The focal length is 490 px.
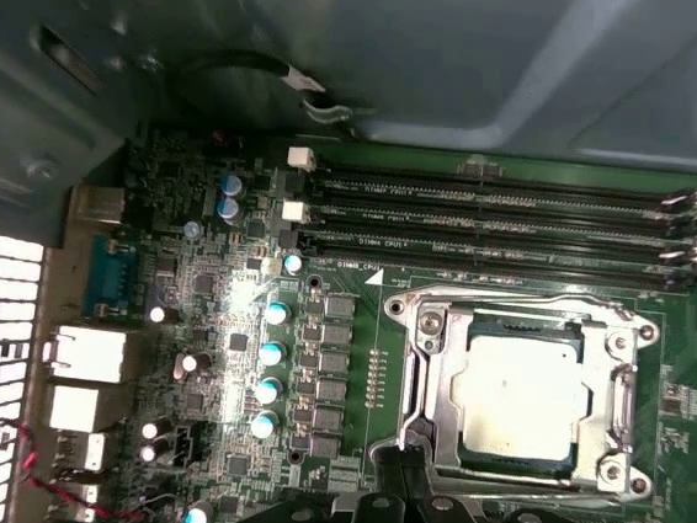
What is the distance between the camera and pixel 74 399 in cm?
15.7

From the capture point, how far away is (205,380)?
0.184 m

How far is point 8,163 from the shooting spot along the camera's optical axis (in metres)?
0.118

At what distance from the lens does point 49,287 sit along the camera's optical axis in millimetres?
157

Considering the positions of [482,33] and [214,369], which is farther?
[214,369]

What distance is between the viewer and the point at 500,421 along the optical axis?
17.3 cm

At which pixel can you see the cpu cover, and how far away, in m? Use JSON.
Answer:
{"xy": [622, 395], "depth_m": 0.174}

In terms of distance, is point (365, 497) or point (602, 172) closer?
point (365, 497)

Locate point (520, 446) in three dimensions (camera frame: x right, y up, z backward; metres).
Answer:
(0.061, -0.066, -0.172)

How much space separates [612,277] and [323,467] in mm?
130

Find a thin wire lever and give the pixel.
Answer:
(506, 300)

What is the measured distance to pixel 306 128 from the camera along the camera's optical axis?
0.189 meters

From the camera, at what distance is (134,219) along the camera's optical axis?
0.181 meters

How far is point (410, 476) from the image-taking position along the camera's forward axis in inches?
4.84

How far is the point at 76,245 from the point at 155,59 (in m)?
0.072

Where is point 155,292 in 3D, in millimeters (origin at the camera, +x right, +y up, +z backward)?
(-75, -12, -189)

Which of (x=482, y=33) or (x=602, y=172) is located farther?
(x=602, y=172)

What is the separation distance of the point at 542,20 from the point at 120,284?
0.534ft
